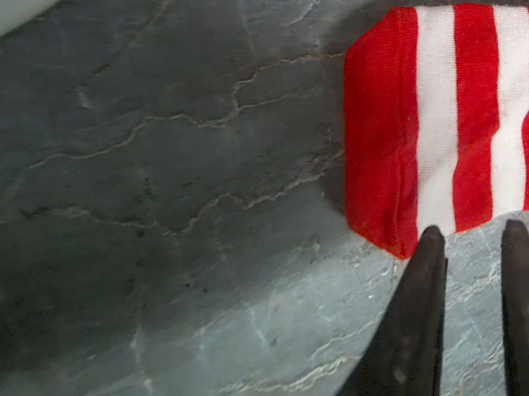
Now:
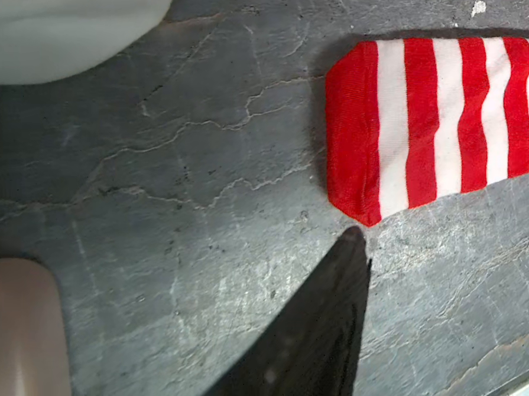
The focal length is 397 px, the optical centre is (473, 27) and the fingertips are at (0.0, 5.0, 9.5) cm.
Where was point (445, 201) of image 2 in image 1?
[502, 220]
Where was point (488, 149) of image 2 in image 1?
out of view
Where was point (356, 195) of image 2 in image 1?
[386, 219]
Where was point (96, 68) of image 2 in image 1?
[4, 38]
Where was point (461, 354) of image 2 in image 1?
out of view
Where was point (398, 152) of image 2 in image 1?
[443, 161]
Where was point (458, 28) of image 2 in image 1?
out of view
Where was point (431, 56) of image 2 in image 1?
[492, 31]
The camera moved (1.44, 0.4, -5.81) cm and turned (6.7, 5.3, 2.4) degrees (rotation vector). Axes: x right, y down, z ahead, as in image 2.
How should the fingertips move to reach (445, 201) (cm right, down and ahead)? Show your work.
Same point in image 1: (502, 220)
Lens distortion: small
Corrected for the turn = (502, 220) rotated by (-6.7, -5.3, -2.4) degrees = (475, 280)
Parallax in y = 280 − 201 = 79 px
Pixels from centre = 280 − 27 = 253 px
Depth = (focal length × move down − pixels from centre × move ahead) ÷ parallax = (397 × 0.4 − 253 × (-5.81)) ÷ 79 = (158.8 − (-1469.93)) ÷ 79 = 1628.73 ÷ 79 = 20.6 cm
Right of the camera ≈ -1.4 cm
Down from the camera ≈ 8.5 cm
From the fingertips = (right, down, depth) − fingertips = (-1.4, 8.5, 20.6) − (0.0, 5.0, 9.5) = (-1.4, 3.5, 11.1) cm
Between the fingers? no
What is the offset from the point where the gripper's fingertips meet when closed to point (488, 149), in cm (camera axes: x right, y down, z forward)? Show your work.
Same point in image 1: out of view, so can't triangulate
Depth ≈ 21.6 cm
Right of the camera ≈ 0.8 cm
Down from the camera ≈ 6.2 cm
From the fingertips = (right, down, depth) − fingertips = (0.8, 6.2, 21.6) − (0.0, 5.0, 9.5) = (0.8, 1.2, 12.1) cm
Between the fingers? no
